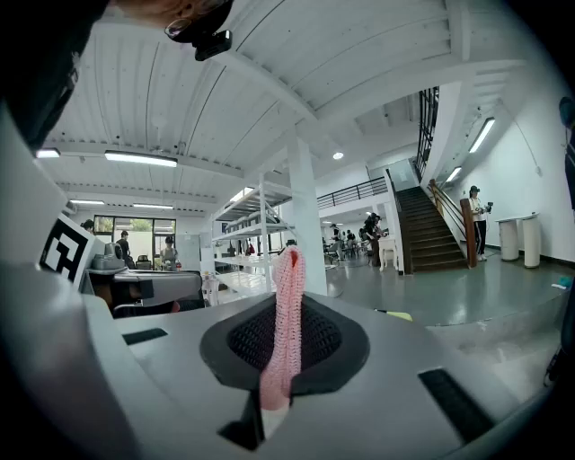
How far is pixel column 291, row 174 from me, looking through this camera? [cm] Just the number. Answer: 178.1
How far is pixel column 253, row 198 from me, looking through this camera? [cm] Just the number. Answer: 172.8
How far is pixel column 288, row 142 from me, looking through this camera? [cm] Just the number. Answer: 183.1
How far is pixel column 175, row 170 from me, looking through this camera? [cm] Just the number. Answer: 237.9
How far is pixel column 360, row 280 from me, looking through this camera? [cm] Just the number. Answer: 249.0
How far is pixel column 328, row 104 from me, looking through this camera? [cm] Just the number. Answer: 134.3
